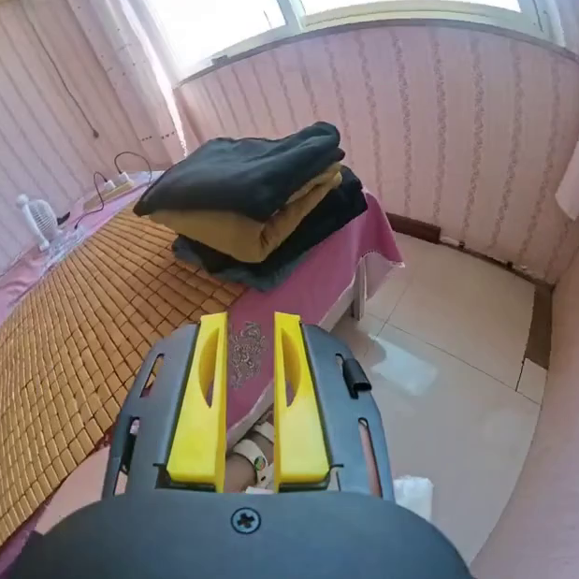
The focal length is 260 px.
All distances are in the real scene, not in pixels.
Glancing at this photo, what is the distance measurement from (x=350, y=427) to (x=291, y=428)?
0.055 feet

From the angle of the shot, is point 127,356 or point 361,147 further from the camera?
point 361,147

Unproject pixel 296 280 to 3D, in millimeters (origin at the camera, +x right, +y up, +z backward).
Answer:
(10, 15, -404)

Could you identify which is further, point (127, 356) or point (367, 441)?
point (127, 356)

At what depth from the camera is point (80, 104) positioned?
111.2 cm

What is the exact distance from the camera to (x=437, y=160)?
2.704 ft

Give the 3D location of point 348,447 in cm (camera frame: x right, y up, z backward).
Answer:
(1.7, -4.1, -6.1)

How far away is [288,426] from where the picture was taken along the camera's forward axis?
0.066 meters

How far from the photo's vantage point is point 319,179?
316mm

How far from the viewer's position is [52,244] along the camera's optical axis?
88.1 centimetres

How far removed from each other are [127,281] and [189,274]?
0.157 m

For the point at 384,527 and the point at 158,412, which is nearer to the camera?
the point at 384,527

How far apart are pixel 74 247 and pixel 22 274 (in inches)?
16.60

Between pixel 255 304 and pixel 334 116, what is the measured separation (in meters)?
0.934

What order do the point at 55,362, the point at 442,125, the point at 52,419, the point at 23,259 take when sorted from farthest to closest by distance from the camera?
the point at 23,259
the point at 442,125
the point at 55,362
the point at 52,419

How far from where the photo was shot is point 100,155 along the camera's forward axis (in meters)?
1.369

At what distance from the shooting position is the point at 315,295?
0.462m

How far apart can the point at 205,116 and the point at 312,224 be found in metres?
1.327

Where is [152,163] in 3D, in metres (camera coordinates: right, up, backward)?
(-0.938, 0.931, -1.602)

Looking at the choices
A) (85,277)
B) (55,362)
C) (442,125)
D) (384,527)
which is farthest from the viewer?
(442,125)

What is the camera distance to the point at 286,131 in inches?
43.40

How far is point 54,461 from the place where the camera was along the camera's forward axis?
20.6 cm

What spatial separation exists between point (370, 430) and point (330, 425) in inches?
0.47
